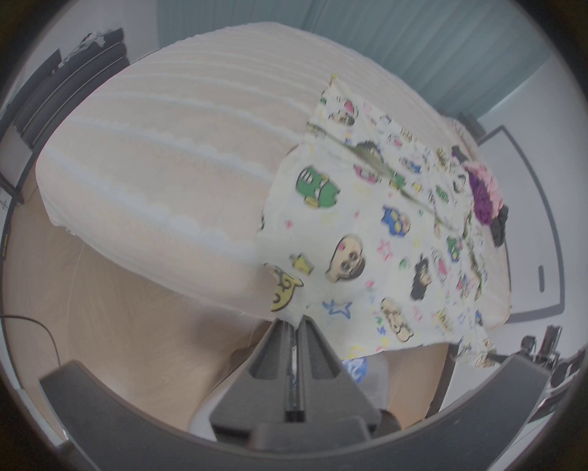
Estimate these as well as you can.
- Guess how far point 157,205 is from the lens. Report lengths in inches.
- about 4.5 inches
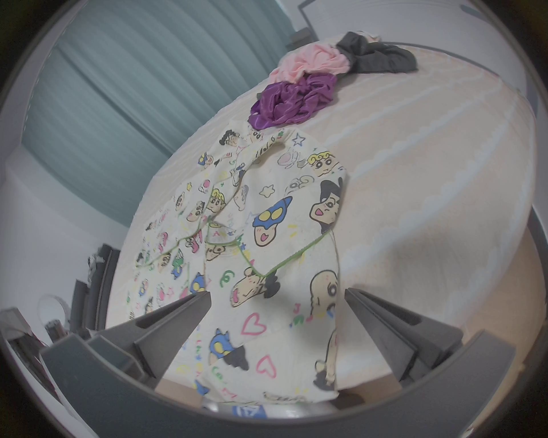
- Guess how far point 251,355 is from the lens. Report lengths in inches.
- about 4.1 inches
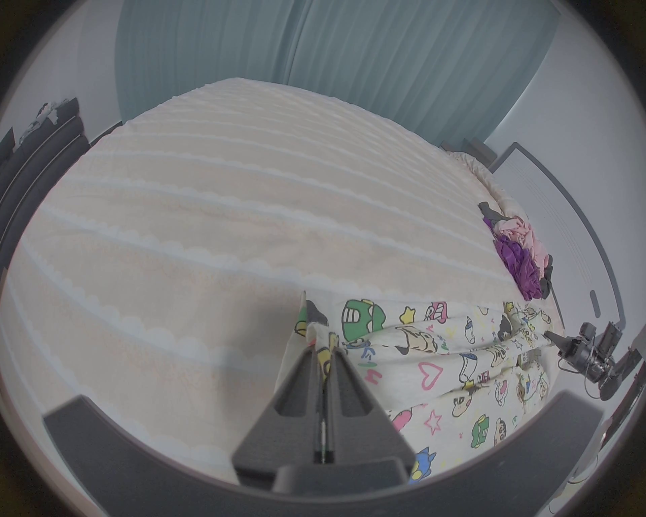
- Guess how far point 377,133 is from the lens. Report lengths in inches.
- about 20.4 inches
